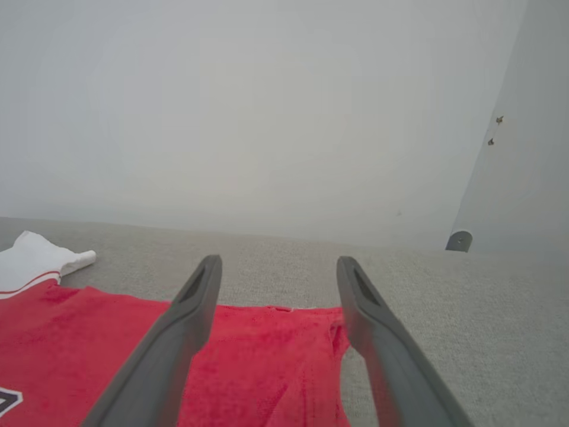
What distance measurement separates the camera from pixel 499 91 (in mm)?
425

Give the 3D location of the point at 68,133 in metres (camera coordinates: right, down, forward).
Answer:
(-0.411, -0.152, 0.538)

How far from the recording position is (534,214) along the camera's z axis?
1.673 feet

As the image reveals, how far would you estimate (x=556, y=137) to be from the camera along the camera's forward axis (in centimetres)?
44.5

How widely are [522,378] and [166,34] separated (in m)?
0.566

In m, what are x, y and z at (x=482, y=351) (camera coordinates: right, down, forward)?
(0.151, 0.106, 0.226)

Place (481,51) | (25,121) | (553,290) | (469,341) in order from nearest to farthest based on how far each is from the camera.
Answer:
1. (469,341)
2. (553,290)
3. (481,51)
4. (25,121)

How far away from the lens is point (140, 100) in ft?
1.615

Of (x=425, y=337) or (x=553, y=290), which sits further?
(x=553, y=290)

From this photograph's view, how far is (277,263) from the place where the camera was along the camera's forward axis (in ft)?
1.057

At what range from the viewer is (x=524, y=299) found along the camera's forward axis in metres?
0.282

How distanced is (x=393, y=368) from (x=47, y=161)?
2.393 feet

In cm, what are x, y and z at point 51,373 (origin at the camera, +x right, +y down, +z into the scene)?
(-16.4, 11.3, 19.6)

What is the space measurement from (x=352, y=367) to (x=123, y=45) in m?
0.535

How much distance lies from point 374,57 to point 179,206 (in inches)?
17.02

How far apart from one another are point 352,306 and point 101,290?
0.893 ft

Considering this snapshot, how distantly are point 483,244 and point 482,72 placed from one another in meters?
0.300

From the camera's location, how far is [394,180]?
1.674 ft

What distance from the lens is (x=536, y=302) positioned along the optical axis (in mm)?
280

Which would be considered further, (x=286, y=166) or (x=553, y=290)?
(x=286, y=166)

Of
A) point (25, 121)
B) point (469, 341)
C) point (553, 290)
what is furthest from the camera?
point (25, 121)

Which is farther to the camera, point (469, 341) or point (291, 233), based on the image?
point (291, 233)

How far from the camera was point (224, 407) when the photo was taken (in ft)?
0.591
